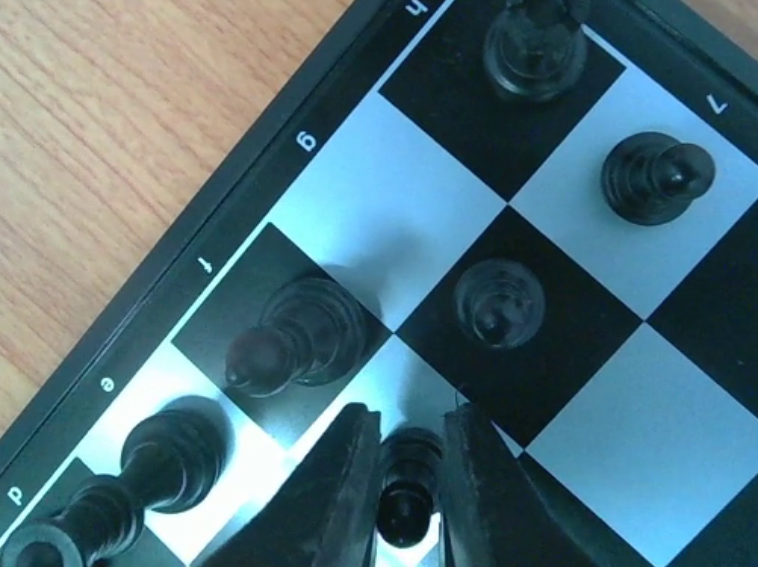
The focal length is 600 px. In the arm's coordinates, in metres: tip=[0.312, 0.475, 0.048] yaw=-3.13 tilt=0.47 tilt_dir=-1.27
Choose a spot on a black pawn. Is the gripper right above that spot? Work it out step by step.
Black pawn: pixel (409, 478)
Going straight down, the gripper lands at: (425, 415)
Error right in the picture ≈ -0.001 m
Error up in the picture ≈ -0.006 m
Picture right, in the arm's axes = (cos(yaw), sin(yaw)) = (cos(-3.13), sin(-3.13)) = (-1.000, -0.012)
Picture up, in the arm's axes = (-sin(yaw), cos(yaw)) = (0.012, -1.000)
Move = error right × picture right + error up × picture up = -0.001 × (-1.000, -0.012) + (-0.006) × (0.012, -1.000) = (0.001, 0.006) m
New position = tip + move = (0.312, 0.475) + (0.001, 0.006) = (0.313, 0.481) m
Distance to move = √(0.001² + 0.006²) = 0.006 m
Lined up (within 0.02 m)? 0.006 < 0.02, so yes
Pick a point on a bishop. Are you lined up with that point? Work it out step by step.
Bishop: pixel (295, 336)
Going straight down, the gripper lands at: (425, 415)
Error right in the picture ≈ -0.017 m
Error up in the picture ≈ 0.017 m
Picture right, in the arm's axes = (cos(yaw), sin(yaw)) = (cos(-3.13), sin(-3.13)) = (-1.000, -0.012)
Picture up, in the arm's axes = (-sin(yaw), cos(yaw)) = (0.012, -1.000)
Move = error right × picture right + error up × picture up = -0.017 × (-1.000, -0.012) + 0.017 × (0.012, -1.000) = (0.017, -0.017) m
New position = tip + move = (0.312, 0.475) + (0.017, -0.017) = (0.329, 0.458) m
Distance to move = √(0.017² + (-0.017)²) = 0.024 m
Lined up (within 0.02 m)? 0.024 ≥ 0.02, so no
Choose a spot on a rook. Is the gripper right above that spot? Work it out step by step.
Rook: pixel (533, 35)
Going straight down, the gripper lands at: (425, 415)
Error right in the picture ≈ 0.018 m
Error up in the picture ≈ 0.060 m
Picture right, in the arm's axes = (cos(yaw), sin(yaw)) = (cos(-3.13), sin(-3.13)) = (-1.000, -0.012)
Picture up, in the arm's axes = (-sin(yaw), cos(yaw)) = (0.012, -1.000)
Move = error right × picture right + error up × picture up = 0.018 × (-1.000, -0.012) + 0.060 × (0.012, -1.000) = (-0.017, -0.060) m
New position = tip + move = (0.312, 0.475) + (-0.017, -0.060) = (0.295, 0.415) m
Distance to move = √((-0.017)² + (-0.060)²) = 0.062 m
Lined up (within 0.02 m)? 0.062 ≥ 0.02, so no
